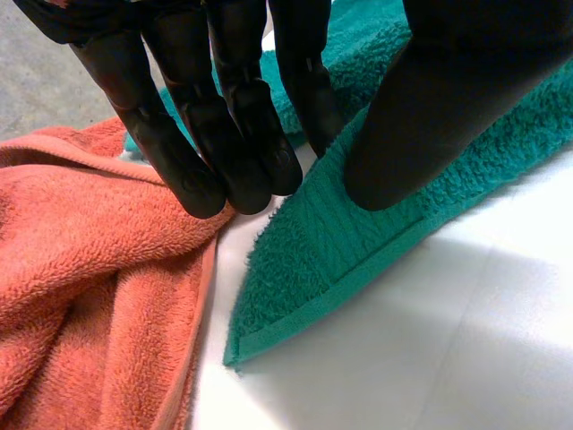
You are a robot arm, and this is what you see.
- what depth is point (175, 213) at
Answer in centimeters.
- ~18.6cm.
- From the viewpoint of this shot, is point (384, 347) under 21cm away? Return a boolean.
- True
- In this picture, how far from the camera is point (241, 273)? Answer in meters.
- ~0.176m.
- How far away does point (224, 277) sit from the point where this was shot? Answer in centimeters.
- ~17.9cm.
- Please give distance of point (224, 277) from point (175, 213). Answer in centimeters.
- ~4.3cm.
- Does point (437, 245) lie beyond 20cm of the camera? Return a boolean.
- False
